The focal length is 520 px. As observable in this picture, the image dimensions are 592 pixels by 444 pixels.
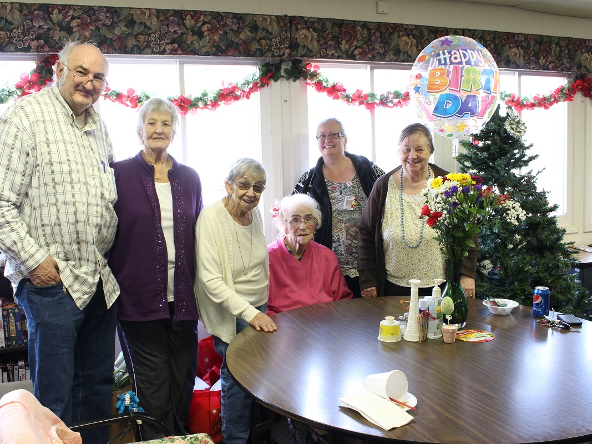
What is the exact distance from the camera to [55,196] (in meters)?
1.95

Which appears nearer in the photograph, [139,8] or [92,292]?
[92,292]

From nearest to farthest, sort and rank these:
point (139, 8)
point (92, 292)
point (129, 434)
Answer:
point (92, 292) < point (129, 434) < point (139, 8)

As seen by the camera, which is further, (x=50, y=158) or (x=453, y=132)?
(x=453, y=132)

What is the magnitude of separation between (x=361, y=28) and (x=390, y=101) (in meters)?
0.58

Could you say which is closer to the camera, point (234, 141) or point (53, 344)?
point (53, 344)

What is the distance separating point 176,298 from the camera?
7.43 ft

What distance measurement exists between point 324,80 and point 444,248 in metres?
2.05

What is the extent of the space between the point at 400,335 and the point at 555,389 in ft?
1.91

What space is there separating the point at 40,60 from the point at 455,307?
2.72 m

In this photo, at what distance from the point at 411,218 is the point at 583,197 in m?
3.20

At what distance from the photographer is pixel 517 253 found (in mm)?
3579

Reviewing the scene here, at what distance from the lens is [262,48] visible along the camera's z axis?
345 centimetres

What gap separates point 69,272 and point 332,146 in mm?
1761

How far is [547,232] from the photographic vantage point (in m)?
3.56

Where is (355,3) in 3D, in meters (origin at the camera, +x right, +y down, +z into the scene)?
(0.44, -1.61, 3.86)

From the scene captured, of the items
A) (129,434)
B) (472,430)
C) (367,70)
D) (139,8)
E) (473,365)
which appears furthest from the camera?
(367,70)

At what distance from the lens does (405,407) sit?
4.64 ft

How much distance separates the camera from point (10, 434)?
105 cm

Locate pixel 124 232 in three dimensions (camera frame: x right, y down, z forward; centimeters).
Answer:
(-73, 4, 218)

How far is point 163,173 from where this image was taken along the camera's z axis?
2292 mm

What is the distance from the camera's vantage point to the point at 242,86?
3493 mm

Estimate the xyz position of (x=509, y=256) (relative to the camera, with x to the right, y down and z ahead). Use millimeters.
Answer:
(1446, 231, 3558)
